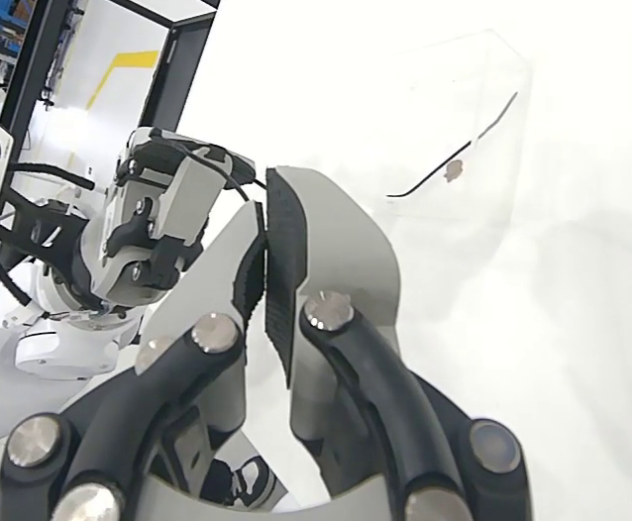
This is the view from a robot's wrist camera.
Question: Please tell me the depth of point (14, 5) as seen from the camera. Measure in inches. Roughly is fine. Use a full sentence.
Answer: Looking through the camera, point (14, 5) is about 131 inches away.

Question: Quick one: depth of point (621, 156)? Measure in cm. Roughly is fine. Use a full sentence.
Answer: Point (621, 156) appears at a camera distance of 23 centimetres.

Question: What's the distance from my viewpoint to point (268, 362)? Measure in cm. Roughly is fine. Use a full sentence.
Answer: The depth of point (268, 362) is 40 centimetres.

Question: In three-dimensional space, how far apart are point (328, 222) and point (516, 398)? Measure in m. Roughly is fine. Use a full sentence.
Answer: The estimated distance from point (516, 398) to point (328, 222) is 0.19 metres.

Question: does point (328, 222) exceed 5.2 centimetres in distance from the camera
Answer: yes

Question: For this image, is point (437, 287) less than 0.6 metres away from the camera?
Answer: yes

